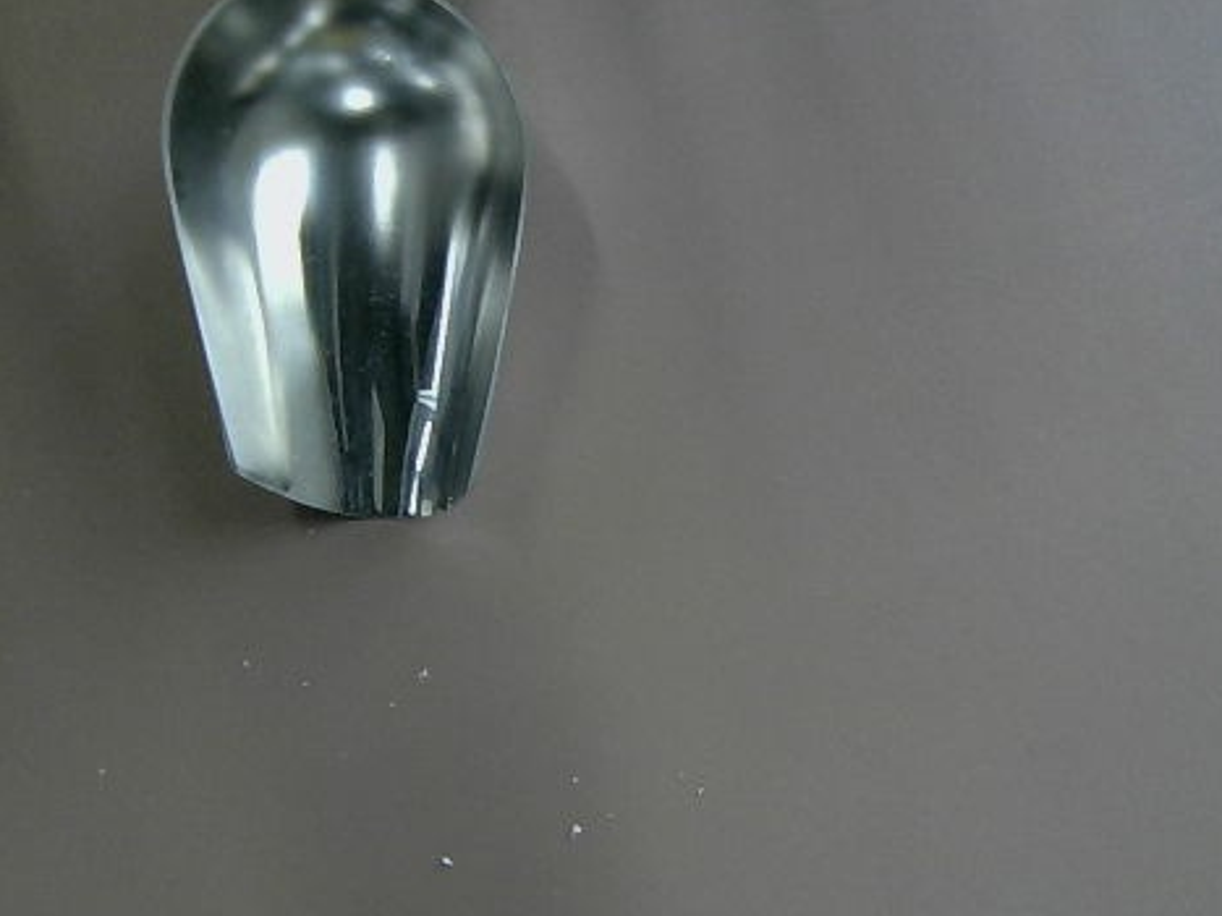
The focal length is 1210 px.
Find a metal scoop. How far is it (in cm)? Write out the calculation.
Position in the image: (344, 121)
Opposite edges: (168, 181), (522, 181)
Apparent size = 522 - 168 = 354 px
Real size ≈ 9.2 cm
Distance = focal length · real size / apparent size = 1210 · 9.2 / 354 = 31.4 cm
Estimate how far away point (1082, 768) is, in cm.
35.0
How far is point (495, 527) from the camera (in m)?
0.355
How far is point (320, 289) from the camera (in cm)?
32.9
